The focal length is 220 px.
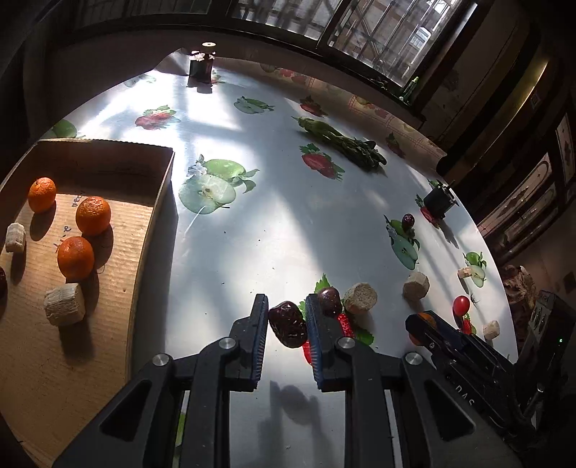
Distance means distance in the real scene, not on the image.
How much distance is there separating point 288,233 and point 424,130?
1472 millimetres

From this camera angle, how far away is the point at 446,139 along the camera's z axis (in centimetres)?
110.5

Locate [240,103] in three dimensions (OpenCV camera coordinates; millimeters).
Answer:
(-90, -268, 360)

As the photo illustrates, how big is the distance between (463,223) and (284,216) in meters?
0.500

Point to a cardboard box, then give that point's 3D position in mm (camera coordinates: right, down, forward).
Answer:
(108, 173), at (-186, -72, 166)

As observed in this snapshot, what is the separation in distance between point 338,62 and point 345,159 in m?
0.941

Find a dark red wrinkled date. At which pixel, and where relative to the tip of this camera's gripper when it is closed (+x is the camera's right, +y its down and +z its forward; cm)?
[288,324], offset (0.1, 1.1, -1.3)

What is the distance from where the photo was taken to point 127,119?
23.1 cm

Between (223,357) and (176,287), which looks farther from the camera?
(176,287)

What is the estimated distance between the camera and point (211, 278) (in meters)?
0.164

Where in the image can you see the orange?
(430, 320)

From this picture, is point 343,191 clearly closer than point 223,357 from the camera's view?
No

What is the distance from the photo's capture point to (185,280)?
0.507 feet

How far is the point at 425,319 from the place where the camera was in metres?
0.161

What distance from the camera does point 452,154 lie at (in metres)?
1.069

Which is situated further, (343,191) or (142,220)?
(343,191)

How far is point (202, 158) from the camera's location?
0.770ft

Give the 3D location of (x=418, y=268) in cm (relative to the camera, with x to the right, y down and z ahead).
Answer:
(18.7, 3.7, 27.4)

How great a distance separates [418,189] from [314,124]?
294 mm

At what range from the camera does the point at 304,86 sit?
0.474 m
